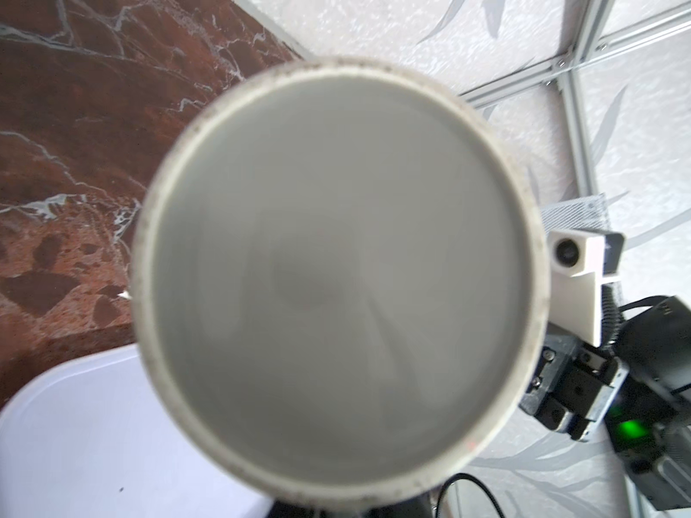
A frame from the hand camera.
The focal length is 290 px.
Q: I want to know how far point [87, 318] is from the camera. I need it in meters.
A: 0.180
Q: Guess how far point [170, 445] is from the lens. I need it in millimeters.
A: 208
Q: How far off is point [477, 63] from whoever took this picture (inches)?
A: 22.6
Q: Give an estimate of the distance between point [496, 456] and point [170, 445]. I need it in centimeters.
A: 79.3
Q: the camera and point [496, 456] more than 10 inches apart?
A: yep
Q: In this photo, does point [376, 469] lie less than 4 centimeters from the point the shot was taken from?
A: nope
